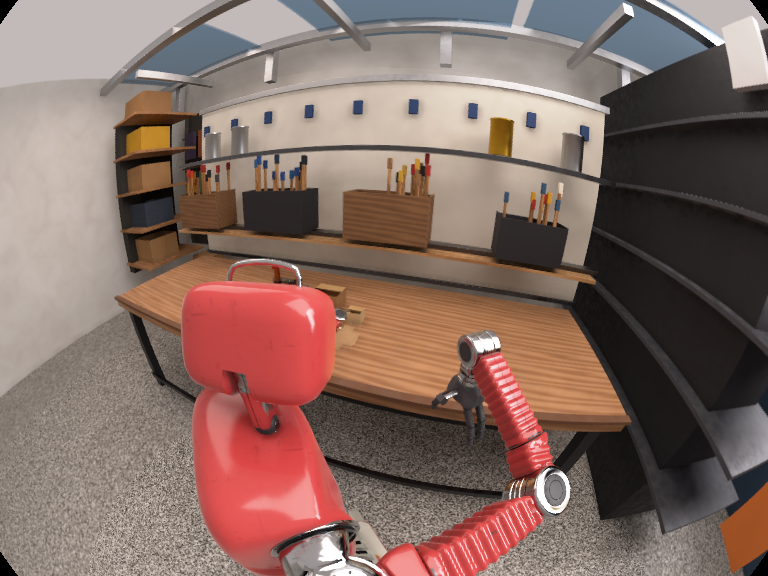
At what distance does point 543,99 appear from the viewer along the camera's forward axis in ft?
4.259

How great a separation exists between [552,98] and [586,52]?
64.7cm

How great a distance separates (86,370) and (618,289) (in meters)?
4.811

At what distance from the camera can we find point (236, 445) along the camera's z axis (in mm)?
292

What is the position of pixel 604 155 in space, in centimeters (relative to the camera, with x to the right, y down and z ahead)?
(187.7, -112.8, 168.1)

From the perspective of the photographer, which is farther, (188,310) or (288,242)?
(288,242)

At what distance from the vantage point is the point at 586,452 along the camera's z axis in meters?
1.400

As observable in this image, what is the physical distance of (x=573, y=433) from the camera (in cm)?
159.0

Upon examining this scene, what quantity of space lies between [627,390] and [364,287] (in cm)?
184.1

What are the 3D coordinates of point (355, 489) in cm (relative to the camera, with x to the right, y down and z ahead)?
(-16.2, 114.7, 130.9)

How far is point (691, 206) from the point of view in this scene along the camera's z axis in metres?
0.752

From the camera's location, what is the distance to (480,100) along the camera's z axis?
1.425 meters

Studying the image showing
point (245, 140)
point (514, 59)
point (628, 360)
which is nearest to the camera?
point (628, 360)

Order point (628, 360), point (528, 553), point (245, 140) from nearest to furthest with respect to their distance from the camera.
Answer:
point (528, 553), point (628, 360), point (245, 140)

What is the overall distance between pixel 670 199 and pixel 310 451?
194.1 centimetres

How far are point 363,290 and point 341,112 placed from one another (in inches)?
49.23

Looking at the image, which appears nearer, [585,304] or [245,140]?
[245,140]

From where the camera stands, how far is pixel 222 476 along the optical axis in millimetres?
246

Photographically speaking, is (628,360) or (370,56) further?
(370,56)

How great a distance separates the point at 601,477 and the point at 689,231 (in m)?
1.534

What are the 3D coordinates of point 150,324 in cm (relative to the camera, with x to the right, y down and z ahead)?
(-283.9, 44.4, 256.7)

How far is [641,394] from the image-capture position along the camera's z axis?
103.1cm

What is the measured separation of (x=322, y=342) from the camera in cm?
28.1
